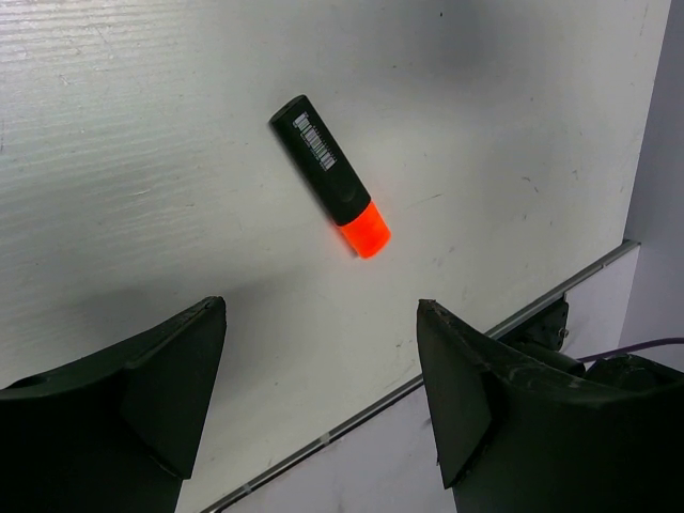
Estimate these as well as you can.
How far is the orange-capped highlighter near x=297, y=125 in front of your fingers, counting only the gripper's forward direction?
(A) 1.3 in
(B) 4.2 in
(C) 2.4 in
(B)
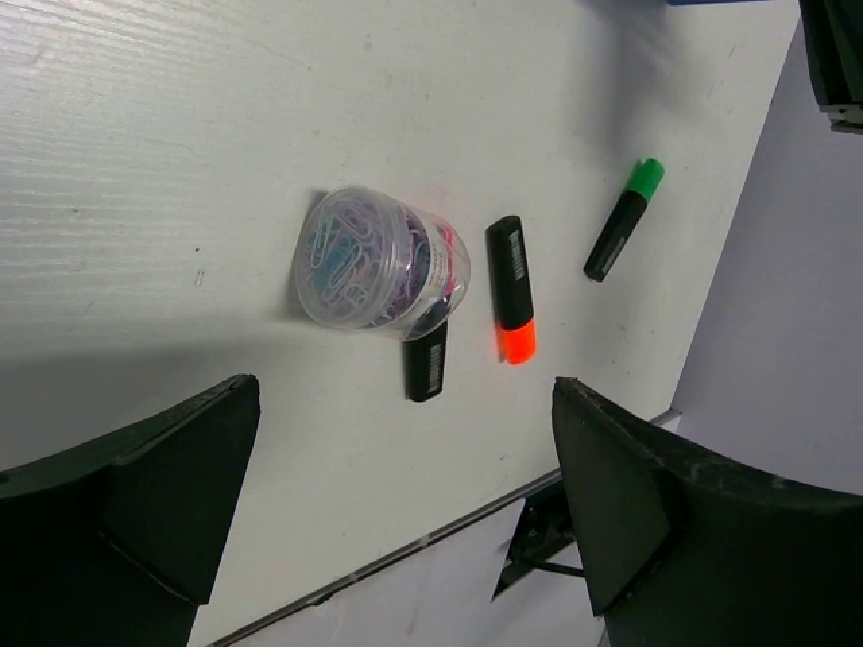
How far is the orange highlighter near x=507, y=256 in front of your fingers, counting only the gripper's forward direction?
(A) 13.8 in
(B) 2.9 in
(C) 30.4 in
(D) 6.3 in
(D)
